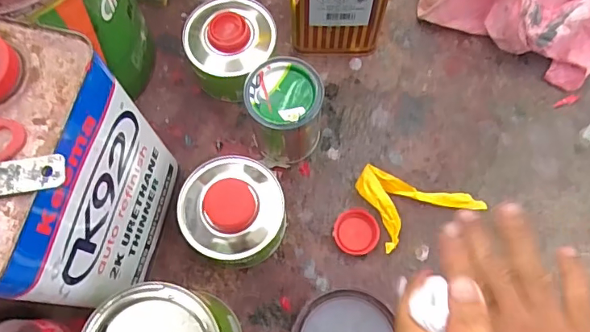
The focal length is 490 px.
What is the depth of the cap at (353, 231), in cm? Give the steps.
Endpoints: (332, 232), (380, 232)
Actual span: about 5.0 cm
Span in the image = 380 - 332 = 48 px
Distance = focal length * actual span / span in the image = 490 * 5.0 / 48 = 51.0 cm
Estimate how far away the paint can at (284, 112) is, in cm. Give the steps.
Endpoints: (283, 56), (283, 167)
Actual span: about 11.5 cm
Span in the image = 167 - 56 = 111 px
Distance = focal length * actual span / span in the image = 490 * 11.5 / 111 = 50.8 cm
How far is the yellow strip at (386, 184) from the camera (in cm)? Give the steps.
Endpoints: (385, 252), (487, 206)
Actual span: about 12.0 cm
Span in the image = sqrt((487 - 385)^2 + (252 - 206)^2) = 112 px
Distance = focal length * actual span / span in the image = 490 * 12.0 / 112 = 52.5 cm
